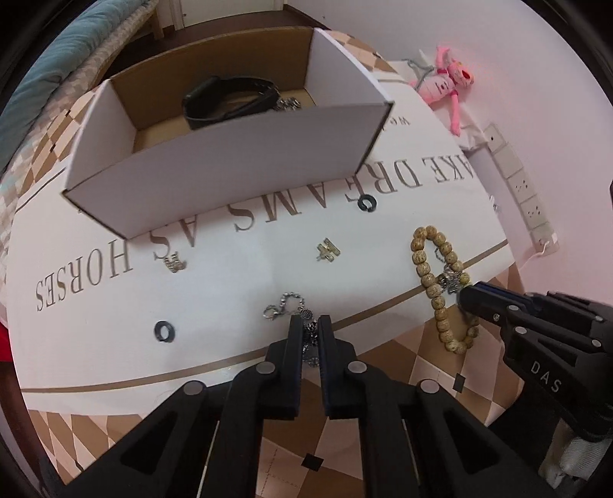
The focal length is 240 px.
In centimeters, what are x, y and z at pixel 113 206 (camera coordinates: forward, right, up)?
(9.4, -10.7, 3.0)

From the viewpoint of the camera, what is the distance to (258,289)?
0.135 metres

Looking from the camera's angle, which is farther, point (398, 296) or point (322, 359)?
point (398, 296)

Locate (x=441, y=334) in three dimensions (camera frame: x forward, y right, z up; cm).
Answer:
(14.2, 9.5, -5.2)

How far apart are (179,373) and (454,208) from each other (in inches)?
9.47

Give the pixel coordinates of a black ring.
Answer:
[367, 203]

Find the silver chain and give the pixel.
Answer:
(291, 307)

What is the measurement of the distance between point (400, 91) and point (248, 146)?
0.229m

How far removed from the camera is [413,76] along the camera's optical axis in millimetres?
588

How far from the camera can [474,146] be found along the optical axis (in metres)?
0.564

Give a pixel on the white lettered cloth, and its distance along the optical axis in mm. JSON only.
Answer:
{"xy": [238, 284], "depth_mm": 134}

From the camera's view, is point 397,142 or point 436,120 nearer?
point 397,142

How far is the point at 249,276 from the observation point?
0.448ft

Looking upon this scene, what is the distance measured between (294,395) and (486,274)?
18.6 centimetres

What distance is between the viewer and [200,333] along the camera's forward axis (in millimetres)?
124

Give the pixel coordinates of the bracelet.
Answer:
(433, 280)

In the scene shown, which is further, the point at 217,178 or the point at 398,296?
the point at 398,296

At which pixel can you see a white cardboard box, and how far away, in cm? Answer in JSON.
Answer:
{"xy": [230, 169], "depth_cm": 11.3}

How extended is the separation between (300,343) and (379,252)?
3.33 inches

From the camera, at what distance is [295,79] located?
0.565ft

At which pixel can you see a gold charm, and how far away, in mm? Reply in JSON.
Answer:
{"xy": [328, 249], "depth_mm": 146}

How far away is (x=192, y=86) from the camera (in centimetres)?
13.9

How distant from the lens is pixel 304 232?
0.485 ft
